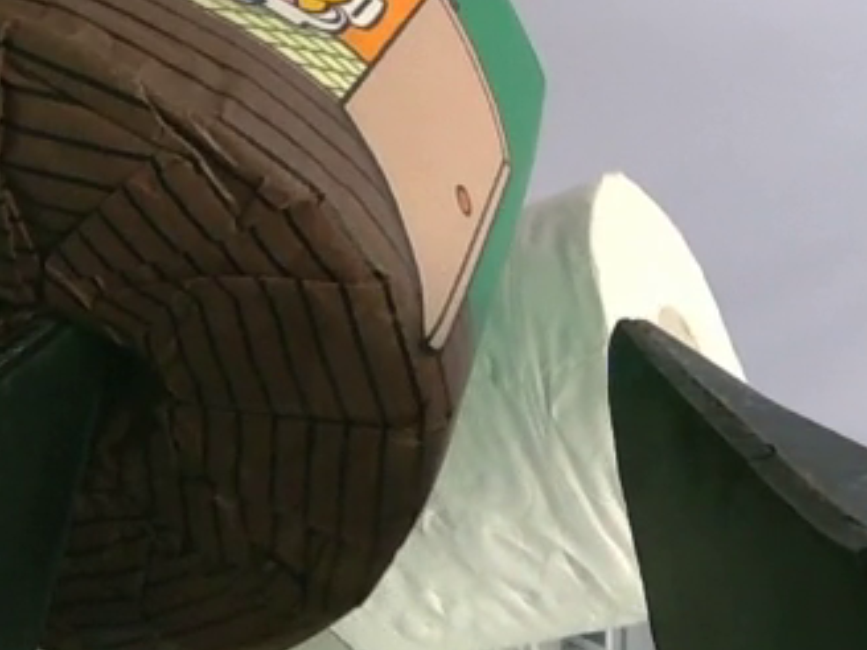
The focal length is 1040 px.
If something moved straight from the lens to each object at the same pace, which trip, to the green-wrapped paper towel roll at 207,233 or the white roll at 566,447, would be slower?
The white roll.
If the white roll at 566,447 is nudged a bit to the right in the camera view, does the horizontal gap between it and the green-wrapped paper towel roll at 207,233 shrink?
No.
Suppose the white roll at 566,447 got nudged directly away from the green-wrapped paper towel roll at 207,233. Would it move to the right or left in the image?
Right.
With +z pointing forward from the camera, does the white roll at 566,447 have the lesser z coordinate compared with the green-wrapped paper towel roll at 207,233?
No.
